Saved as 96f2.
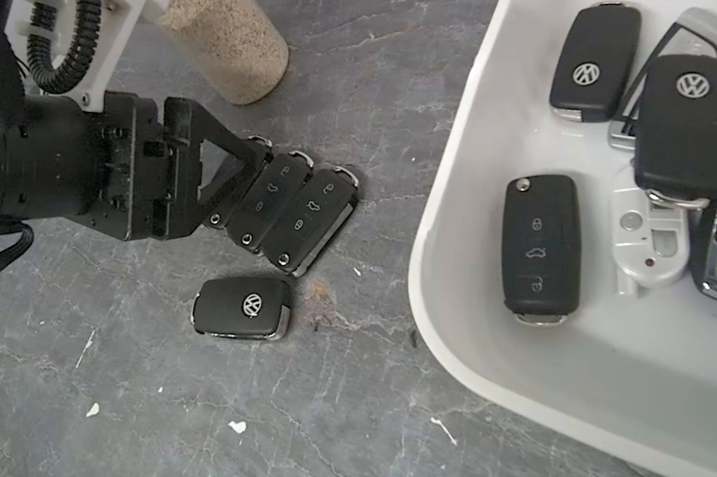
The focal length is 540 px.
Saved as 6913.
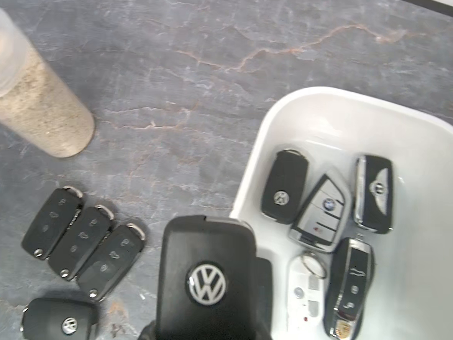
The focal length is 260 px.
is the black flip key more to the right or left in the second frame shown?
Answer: left
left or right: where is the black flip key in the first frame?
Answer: right
